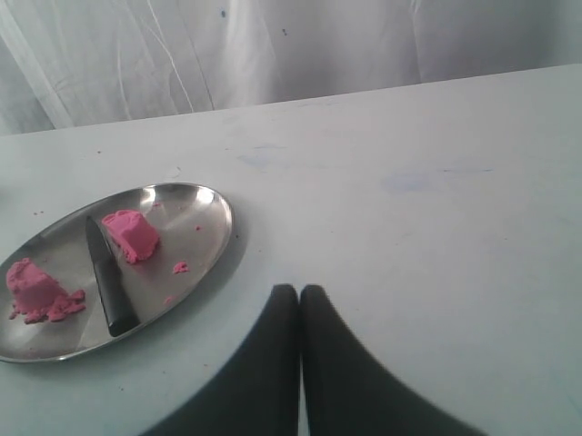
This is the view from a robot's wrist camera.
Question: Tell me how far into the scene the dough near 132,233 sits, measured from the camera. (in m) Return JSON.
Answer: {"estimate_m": 0.407}

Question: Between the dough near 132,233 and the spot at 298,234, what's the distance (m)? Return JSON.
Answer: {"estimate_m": 0.151}

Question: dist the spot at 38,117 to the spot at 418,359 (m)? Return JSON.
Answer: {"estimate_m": 0.962}

